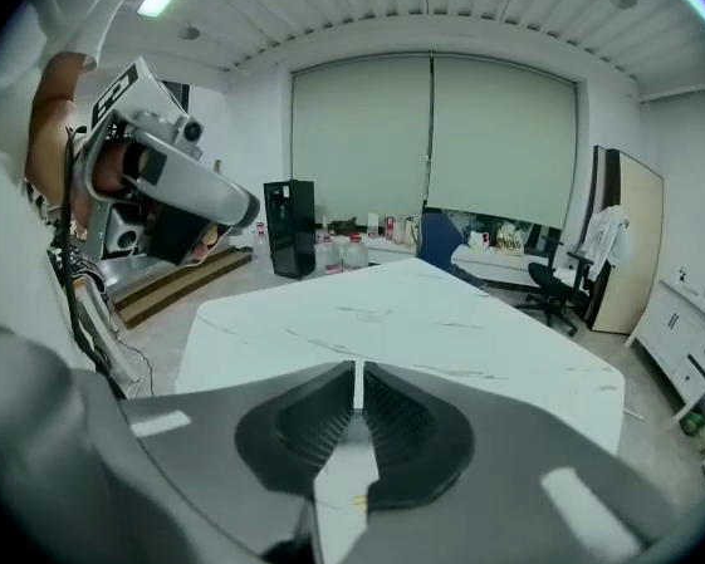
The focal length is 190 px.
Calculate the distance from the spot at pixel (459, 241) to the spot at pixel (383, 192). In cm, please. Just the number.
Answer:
120.6
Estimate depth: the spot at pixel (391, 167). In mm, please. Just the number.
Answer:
1986
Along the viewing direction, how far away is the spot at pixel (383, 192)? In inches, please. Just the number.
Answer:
85.1
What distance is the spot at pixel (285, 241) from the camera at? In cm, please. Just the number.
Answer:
205.4
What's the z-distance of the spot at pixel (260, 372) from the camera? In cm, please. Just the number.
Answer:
28.5
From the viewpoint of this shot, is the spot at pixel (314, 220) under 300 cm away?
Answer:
Yes
